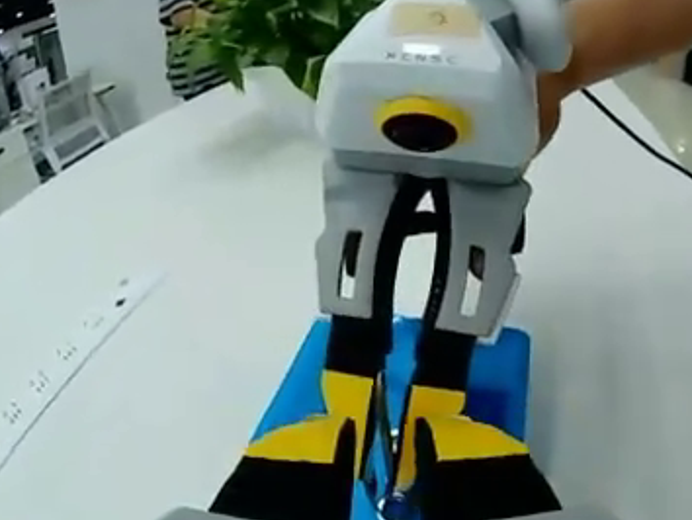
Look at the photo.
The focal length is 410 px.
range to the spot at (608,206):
15.0 inches
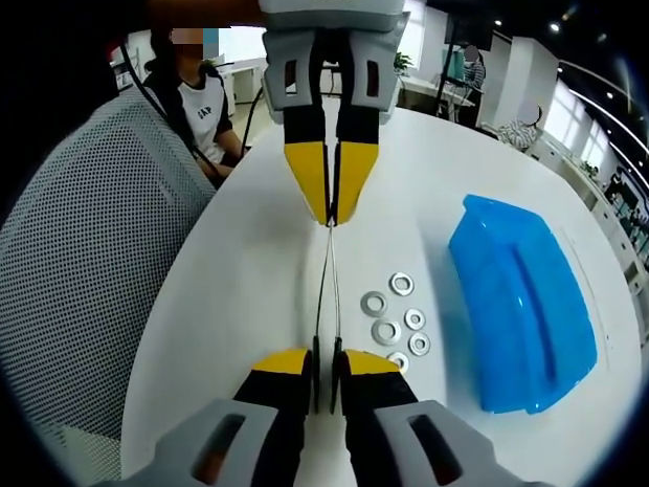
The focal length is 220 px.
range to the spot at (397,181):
9.9 inches
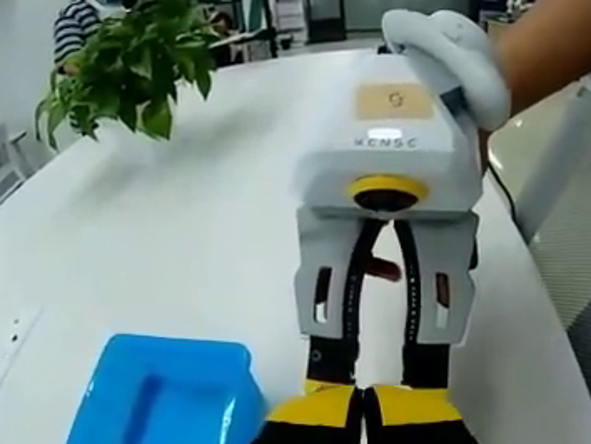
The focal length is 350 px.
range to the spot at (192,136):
30.9 inches
